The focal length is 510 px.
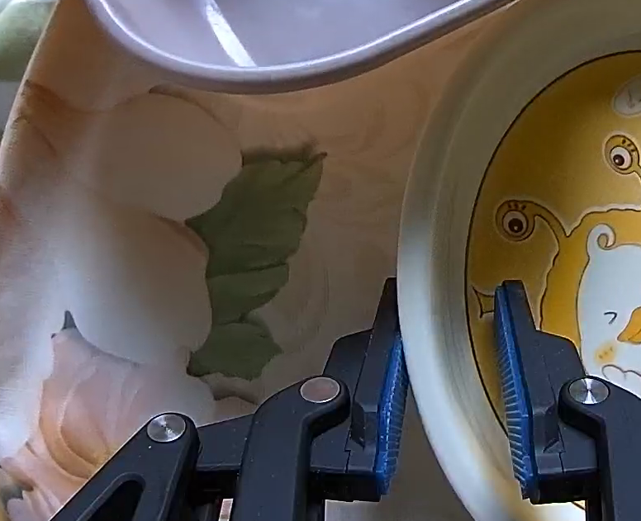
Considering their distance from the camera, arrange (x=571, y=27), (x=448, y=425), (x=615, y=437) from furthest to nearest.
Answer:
(x=571, y=27) → (x=448, y=425) → (x=615, y=437)

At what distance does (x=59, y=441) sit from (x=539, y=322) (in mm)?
131

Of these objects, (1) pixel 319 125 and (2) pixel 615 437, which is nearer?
(2) pixel 615 437

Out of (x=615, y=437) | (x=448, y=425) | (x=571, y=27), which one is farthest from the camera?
(x=571, y=27)

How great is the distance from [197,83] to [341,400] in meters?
0.06

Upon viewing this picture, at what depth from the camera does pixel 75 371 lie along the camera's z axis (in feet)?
0.41

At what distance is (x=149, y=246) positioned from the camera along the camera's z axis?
5.12 inches

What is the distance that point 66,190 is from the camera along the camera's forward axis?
0.13 metres

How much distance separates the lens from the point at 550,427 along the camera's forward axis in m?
0.07

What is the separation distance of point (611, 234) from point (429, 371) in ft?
0.23

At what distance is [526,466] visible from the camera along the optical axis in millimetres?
72

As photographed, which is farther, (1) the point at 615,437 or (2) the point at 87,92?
(2) the point at 87,92

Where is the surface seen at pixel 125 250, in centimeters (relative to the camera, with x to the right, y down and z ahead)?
(-5.3, -0.1, 13.0)

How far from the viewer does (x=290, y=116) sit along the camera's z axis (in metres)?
0.13

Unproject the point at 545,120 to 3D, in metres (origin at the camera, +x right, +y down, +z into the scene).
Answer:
(0.061, -0.038, 0.124)

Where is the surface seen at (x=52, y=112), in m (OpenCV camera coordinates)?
(-0.078, -0.036, 0.125)

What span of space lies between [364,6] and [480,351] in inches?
4.09

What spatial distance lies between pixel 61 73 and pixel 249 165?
0.206 feet

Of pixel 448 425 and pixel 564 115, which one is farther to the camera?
pixel 564 115

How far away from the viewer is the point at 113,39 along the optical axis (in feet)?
0.26

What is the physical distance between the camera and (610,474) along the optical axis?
0.195 feet

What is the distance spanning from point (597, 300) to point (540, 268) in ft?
0.06

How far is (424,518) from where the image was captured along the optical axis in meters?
0.11
